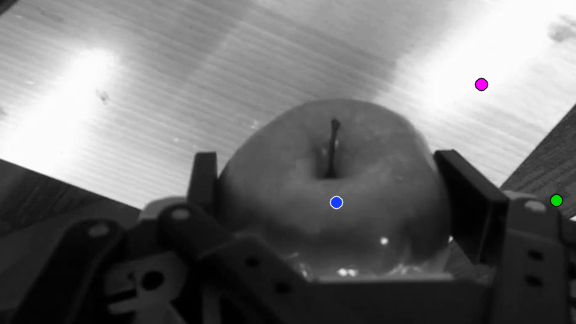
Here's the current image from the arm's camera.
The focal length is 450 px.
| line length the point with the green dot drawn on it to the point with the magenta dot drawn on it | 51 in. |
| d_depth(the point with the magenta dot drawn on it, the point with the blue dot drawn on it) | 3 in. |
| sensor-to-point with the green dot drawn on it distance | 52 in. |
